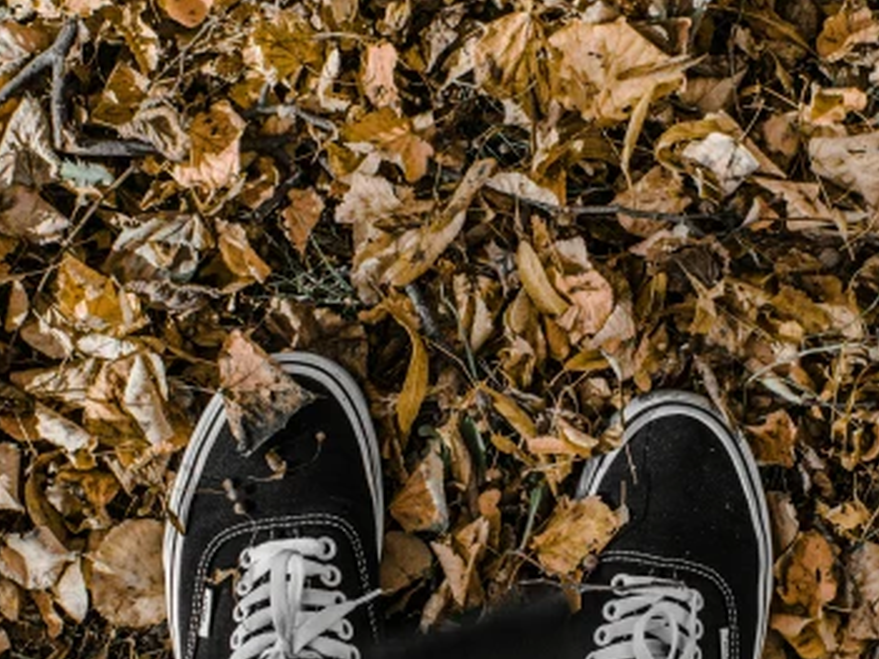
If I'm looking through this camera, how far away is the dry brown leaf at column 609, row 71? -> 72.6cm.
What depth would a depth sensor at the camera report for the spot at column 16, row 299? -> 75.1cm.
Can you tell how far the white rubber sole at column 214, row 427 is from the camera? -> 76.5cm.
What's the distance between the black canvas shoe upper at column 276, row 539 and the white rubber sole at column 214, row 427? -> 6.2cm.
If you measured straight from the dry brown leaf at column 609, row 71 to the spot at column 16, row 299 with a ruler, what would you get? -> 29.6cm.
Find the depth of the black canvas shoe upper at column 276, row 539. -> 76.9cm.
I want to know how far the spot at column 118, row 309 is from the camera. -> 74.6cm.
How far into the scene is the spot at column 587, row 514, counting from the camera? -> 76.7cm.
